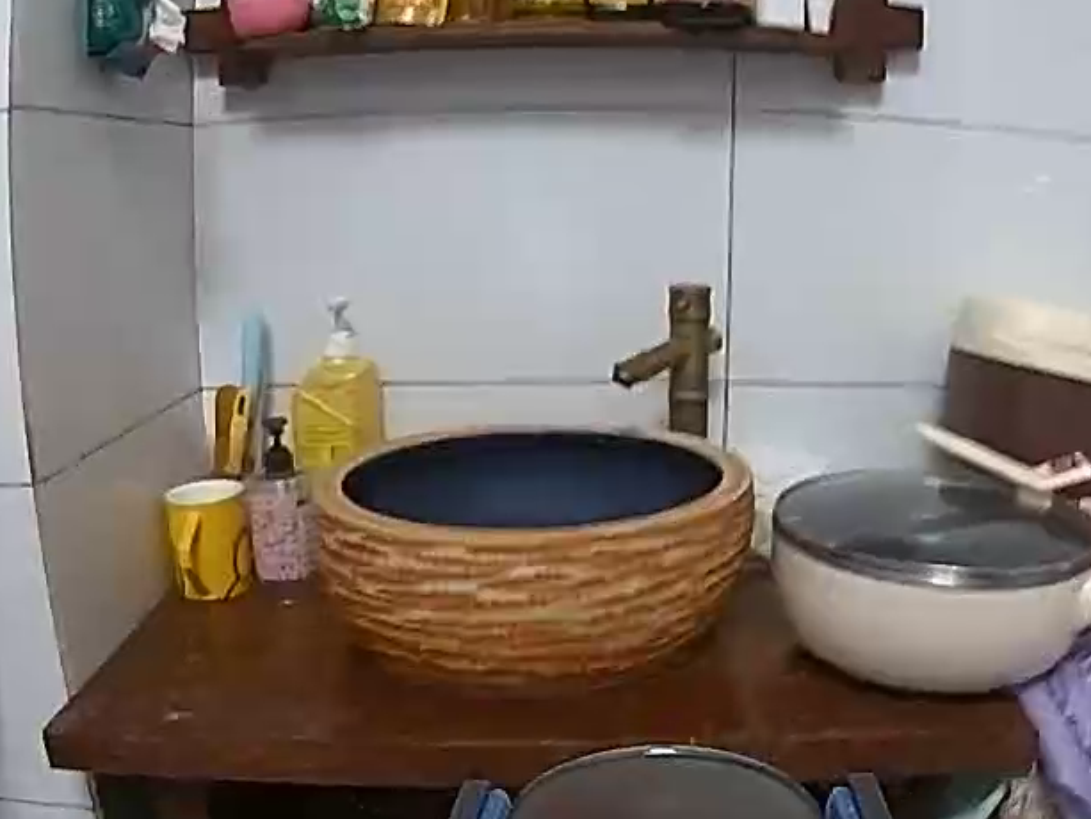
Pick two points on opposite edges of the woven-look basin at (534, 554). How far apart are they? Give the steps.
Actual size ≈ 34.8 cm
Edge pixels: (317, 557), (746, 557)
Apparent size = 746 - 317 = 429 px
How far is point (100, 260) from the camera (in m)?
0.875
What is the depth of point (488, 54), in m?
1.073
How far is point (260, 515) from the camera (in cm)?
104.6
